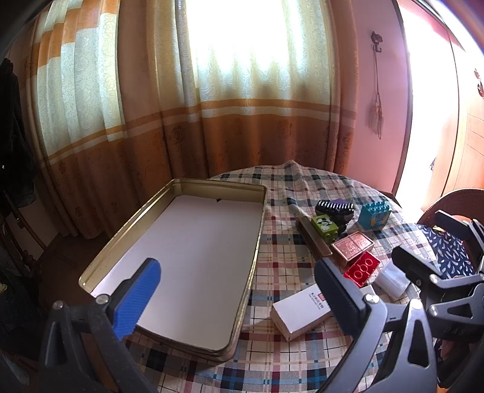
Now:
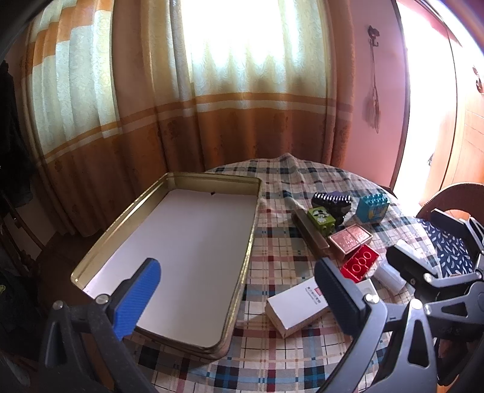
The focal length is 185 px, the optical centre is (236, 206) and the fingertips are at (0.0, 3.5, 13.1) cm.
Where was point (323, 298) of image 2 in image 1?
[325, 303]
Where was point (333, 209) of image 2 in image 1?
[336, 217]
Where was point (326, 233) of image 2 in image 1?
[329, 240]
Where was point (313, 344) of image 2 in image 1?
[316, 347]
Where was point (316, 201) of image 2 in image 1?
[319, 208]
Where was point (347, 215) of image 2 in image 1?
[350, 222]
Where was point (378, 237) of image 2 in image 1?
[380, 244]
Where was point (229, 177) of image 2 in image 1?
[235, 184]
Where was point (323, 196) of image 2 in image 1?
[327, 204]
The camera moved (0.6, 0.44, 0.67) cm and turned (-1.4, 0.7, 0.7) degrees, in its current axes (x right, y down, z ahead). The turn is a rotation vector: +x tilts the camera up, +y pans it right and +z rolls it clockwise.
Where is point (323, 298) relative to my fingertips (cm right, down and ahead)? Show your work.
Same point in image 1: (325, 303)
Lens distortion: too large to triangulate
Estimated depth ≈ 15.8 cm
Right of the camera ≈ 8.9 cm
Down from the camera ≈ 9.4 cm
Offset = (right, down, depth) - fingertips = (8.9, 9.4, 15.8) - (0.0, 3.5, 13.1) = (8.9, 5.9, 2.7) cm
Would the fingertips close on that exact spot? no
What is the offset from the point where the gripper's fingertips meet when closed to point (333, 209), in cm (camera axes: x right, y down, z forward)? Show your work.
Same point in image 1: (336, 217)
Lens distortion: too large to triangulate
Estimated depth ≈ 27.0 cm
Right of the camera ≈ 15.8 cm
Down from the camera ≈ 0.5 cm
Offset = (right, down, depth) - fingertips = (15.8, 0.5, 27.0) - (0.0, 3.5, 13.1) = (15.8, -3.0, 13.9) cm
Would the fingertips close on that exact spot? no
